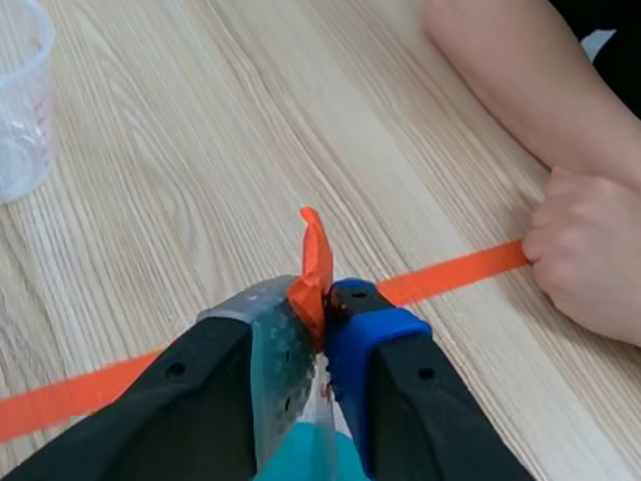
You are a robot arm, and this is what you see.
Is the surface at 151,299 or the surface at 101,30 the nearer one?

the surface at 151,299

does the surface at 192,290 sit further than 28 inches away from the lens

no

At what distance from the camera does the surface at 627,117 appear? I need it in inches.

approximately 16.4 inches

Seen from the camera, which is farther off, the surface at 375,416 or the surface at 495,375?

the surface at 495,375

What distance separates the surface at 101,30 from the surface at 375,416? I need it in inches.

approximately 16.9 inches

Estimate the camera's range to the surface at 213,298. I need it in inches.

approximately 13.1 inches

